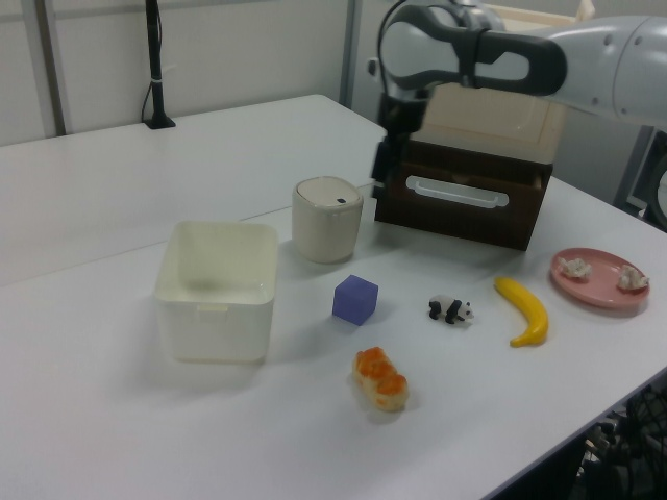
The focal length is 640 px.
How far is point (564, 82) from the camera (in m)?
0.690
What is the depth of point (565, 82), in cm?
69.0
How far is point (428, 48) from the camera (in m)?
0.773
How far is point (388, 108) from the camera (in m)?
0.976
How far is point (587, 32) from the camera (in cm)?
67.8
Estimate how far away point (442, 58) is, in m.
0.766
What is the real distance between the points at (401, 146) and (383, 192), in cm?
7.9
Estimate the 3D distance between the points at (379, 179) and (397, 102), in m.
0.125
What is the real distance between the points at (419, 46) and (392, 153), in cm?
21.9
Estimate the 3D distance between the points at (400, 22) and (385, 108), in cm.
19.9
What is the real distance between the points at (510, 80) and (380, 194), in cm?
35.0
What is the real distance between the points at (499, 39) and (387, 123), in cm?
29.5
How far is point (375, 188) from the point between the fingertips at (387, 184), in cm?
5.2
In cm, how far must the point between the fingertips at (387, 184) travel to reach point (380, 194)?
5.7
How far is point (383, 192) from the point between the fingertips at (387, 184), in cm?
5.9
